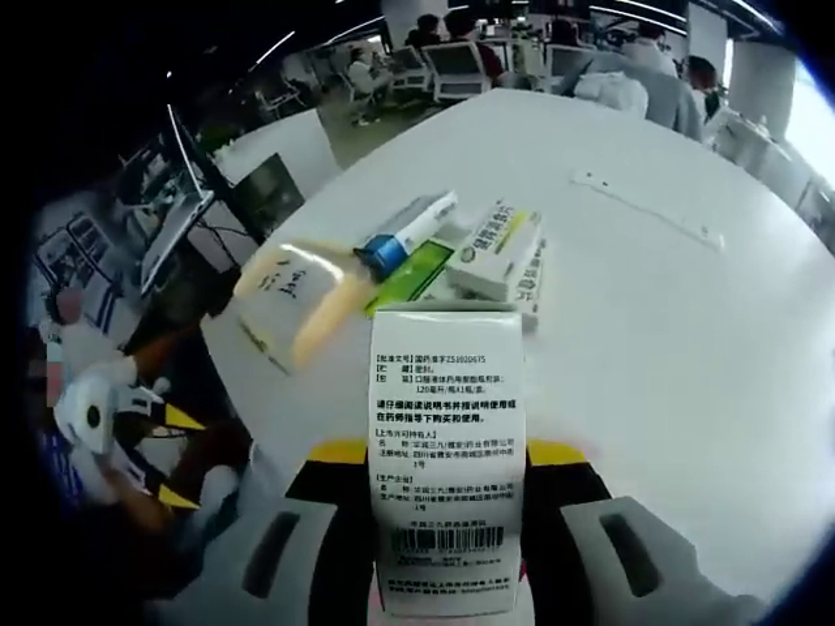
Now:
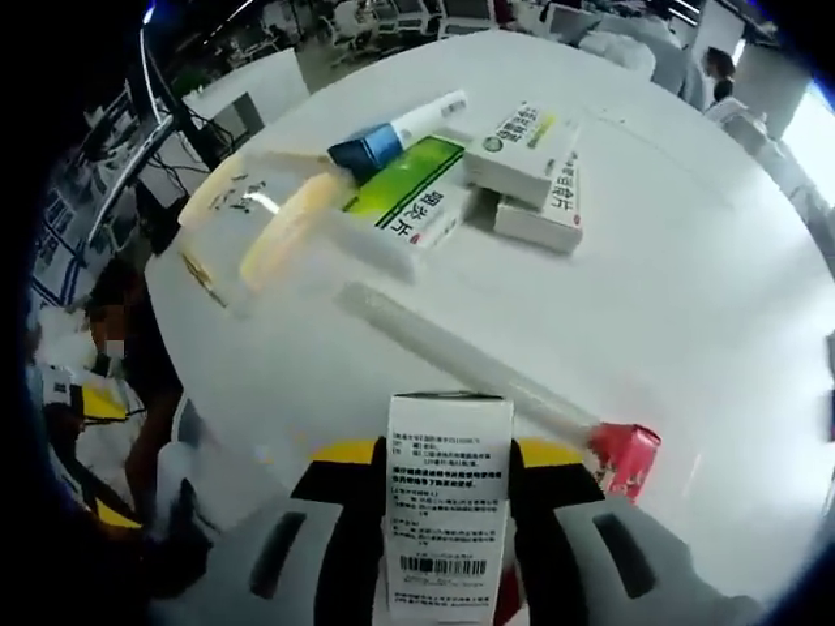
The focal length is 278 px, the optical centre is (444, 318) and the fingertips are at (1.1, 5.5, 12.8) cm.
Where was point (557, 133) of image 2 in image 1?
[521, 233]
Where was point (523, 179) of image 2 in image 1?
[488, 284]
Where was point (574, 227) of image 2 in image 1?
[532, 315]
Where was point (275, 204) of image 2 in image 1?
[316, 293]
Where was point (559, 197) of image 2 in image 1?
[522, 290]
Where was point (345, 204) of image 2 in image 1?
[366, 304]
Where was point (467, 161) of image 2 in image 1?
[448, 272]
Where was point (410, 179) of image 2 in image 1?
[413, 282]
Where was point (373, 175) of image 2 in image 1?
[387, 276]
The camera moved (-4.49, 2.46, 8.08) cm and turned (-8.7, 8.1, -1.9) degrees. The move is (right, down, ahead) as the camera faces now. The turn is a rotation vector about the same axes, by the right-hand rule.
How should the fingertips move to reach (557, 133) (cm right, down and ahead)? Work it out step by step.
In image 1: (521, 233)
Lens distortion: too large to triangulate
Estimated depth ≈ 17.2 cm
Right of the camera ≈ 9.0 cm
Down from the camera ≈ -14.8 cm
Offset = (right, down, depth) − fingertips = (9.0, -14.8, 17.2) − (1.1, 5.5, 12.8) = (7.9, -20.3, 4.4) cm
Between the fingers? no
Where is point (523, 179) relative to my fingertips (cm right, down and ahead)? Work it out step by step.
In image 1: (488, 284)
Lens distortion: too large to triangulate
Estimated depth ≈ 15.9 cm
Right of the camera ≈ 5.2 cm
Down from the camera ≈ -9.0 cm
Offset = (right, down, depth) − fingertips = (5.2, -9.0, 15.9) − (1.1, 5.5, 12.8) = (4.1, -14.5, 3.1) cm
Between the fingers? no
